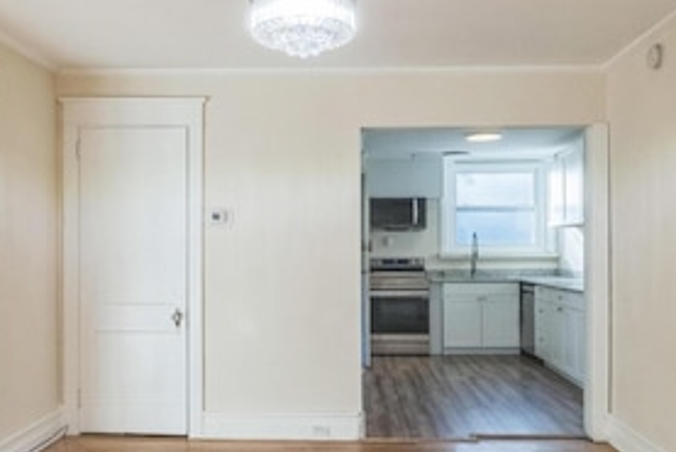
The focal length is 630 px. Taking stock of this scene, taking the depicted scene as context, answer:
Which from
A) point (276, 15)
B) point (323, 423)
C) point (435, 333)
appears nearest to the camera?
point (276, 15)

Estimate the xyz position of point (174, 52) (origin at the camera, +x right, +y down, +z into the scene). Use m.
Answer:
(-0.95, -1.00, 3.78)

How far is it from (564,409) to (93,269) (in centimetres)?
357

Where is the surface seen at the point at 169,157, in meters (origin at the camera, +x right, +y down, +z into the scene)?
(-1.09, -0.43, 4.14)

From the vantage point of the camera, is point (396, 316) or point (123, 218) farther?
point (396, 316)

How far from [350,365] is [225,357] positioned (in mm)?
807

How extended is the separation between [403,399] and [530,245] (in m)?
3.35

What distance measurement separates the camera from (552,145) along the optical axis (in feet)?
22.7

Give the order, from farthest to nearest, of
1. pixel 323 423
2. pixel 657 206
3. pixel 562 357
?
pixel 562 357
pixel 323 423
pixel 657 206

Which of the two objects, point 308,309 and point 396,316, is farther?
point 396,316

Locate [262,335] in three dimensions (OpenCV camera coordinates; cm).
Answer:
(-49, 72, 406)

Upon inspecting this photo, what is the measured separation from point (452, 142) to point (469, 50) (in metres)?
2.90

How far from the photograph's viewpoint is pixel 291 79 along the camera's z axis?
4.14 meters

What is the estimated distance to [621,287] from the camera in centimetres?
384

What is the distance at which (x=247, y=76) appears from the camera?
13.6 ft

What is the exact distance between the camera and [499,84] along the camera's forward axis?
4.09 meters

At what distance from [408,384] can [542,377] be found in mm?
1342

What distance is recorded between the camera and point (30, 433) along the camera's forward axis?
12.1ft

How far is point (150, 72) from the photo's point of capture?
415 cm

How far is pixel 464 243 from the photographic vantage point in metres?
7.77

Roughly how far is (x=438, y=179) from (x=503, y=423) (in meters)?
3.81

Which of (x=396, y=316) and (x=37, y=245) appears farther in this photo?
(x=396, y=316)

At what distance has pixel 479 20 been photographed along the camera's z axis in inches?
129
